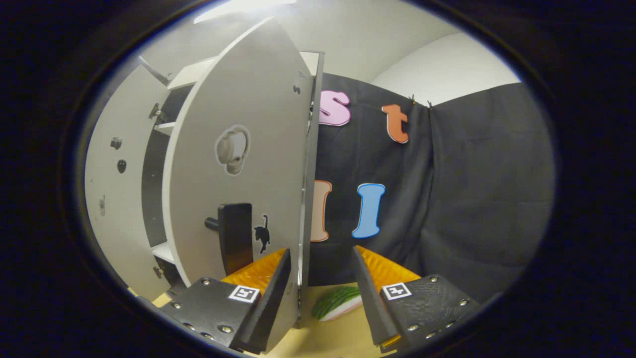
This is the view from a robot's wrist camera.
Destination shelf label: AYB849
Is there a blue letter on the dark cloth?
Yes, there is.
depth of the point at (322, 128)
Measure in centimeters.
71.6 cm
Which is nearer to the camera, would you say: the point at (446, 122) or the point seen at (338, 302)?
The point seen at (338, 302)
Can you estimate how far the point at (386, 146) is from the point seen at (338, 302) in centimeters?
89.3 cm
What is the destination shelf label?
The destination shelf label is AYB849.
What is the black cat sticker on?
The black cat sticker is on the grey cabinet door.
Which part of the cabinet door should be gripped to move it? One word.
Handle
